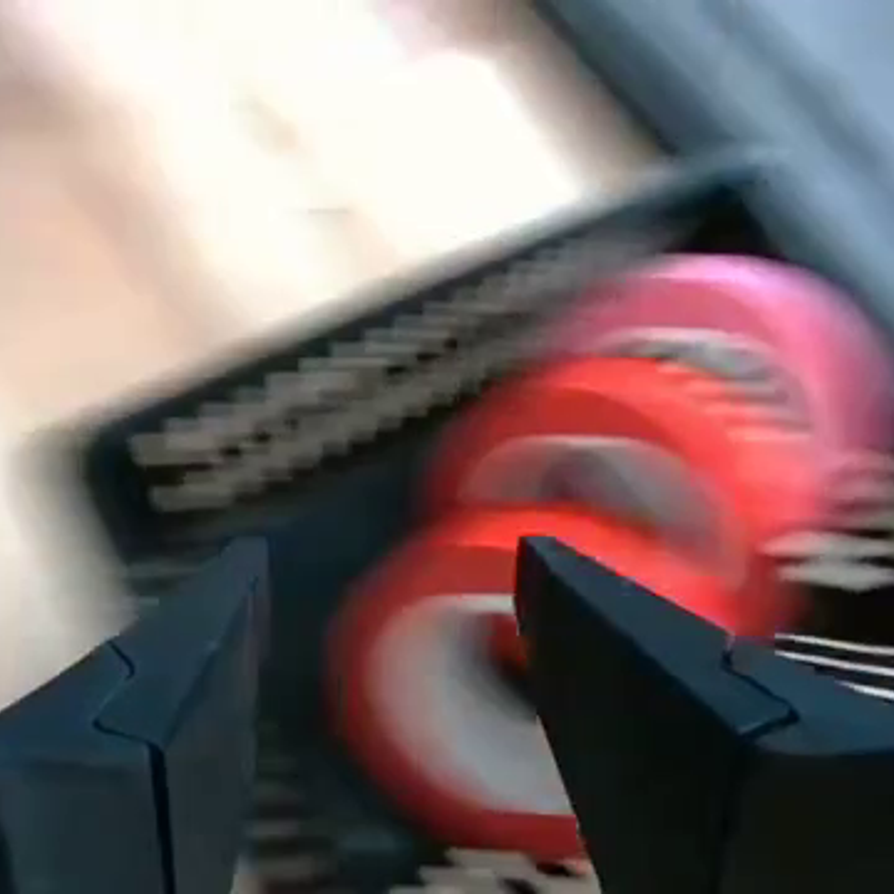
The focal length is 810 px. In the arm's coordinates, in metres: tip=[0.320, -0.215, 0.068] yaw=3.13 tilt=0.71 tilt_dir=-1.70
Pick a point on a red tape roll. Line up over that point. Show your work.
Red tape roll: pixel (440, 731)
Spot straight below the gripper: (367, 622)
Offset right in the image: about 0.014 m
Offset up in the image: about -0.020 m
Image right, in the arm's axes = (cos(yaw), sin(yaw)) = (cos(3.13), sin(3.13)) = (-1.000, 0.012)
Image up, in the arm's axes = (-sin(yaw), cos(yaw)) = (-0.012, -1.000)
Move = offset right * image right + offset up * image up = 0.014 * (-1.000, 0.012) + (-0.020) * (-0.012, -1.000) = (-0.014, 0.020) m
New position = tip + move = (0.320, -0.215) + (-0.014, 0.020) = (0.306, -0.195) m
Length of the move = sqrt((-0.014)^2 + 0.020^2) = 0.024 m
Lined up before moving (within 0.02 m)? 0.024 >= 0.02, so no
